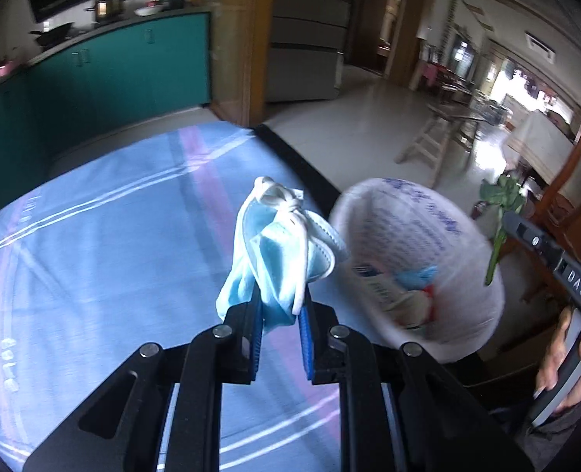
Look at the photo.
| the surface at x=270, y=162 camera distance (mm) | 279 |
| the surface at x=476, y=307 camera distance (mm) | 266 |
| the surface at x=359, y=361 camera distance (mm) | 63 |
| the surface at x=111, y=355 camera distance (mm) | 136 |
